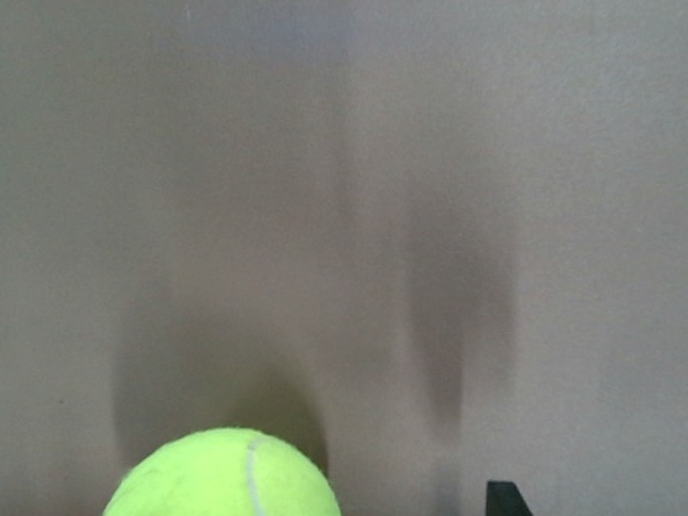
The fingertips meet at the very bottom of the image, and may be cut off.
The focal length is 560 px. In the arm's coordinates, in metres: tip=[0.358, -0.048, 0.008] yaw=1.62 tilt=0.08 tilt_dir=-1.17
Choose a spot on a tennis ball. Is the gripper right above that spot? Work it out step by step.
Tennis ball: pixel (239, 506)
Going straight down, the gripper lands at: (327, 494)
Error right in the image ~ -0.015 m
Error up in the image ~ 0.014 m (as if seen from straight overhead; perspective puts the point's pixel below the landing spot)
Image right, in the arm's axes = (cos(yaw), sin(yaw)) = (cos(1.62), sin(1.62)) = (-0.049, 0.999)
Image up, in the arm's axes = (-sin(yaw), cos(yaw)) = (-0.999, -0.049)
Move = error right * image right + error up * image up = -0.015 * (-0.049, 0.999) + 0.014 * (-0.999, -0.049) = (-0.013, -0.016) m
Goal = tip + move = (0.358, -0.048) + (-0.013, -0.016) = (0.345, -0.064) m
Length of the move = sqrt((-0.013)**2 + (-0.016)**2) = 0.021 m
Lined up (within 0.02 m)? 0.021 >= 0.02, so no
